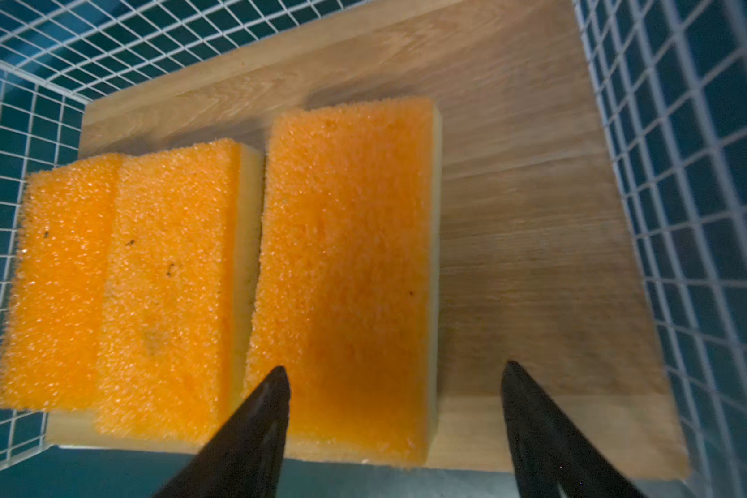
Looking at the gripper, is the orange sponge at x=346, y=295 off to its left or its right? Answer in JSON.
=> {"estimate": "left"}
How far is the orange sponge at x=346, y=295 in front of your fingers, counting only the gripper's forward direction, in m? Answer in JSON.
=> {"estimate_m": 0.025}
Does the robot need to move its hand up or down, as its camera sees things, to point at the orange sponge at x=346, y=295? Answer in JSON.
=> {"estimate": "up"}
